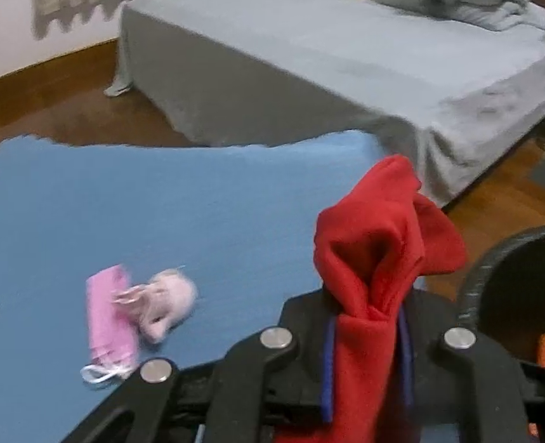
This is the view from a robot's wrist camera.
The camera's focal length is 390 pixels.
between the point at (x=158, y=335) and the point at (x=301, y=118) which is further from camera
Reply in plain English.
The more distant is the point at (x=301, y=118).
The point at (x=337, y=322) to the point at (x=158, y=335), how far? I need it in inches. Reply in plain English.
My estimate is 8.6 in.
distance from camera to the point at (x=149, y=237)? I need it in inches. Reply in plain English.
I'd say 14.9 in.
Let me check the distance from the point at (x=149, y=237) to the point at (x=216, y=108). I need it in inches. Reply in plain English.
Looks like 38.1 in.
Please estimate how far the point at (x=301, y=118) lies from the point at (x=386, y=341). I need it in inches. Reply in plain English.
I'd say 35.5 in.
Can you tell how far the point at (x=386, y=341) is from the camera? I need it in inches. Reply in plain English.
The camera is 3.2 in from the point at (x=386, y=341).
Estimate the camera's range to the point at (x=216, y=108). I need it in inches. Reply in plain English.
I'd estimate 49.8 in.
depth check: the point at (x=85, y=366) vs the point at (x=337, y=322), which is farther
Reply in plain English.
The point at (x=85, y=366), I'd say.
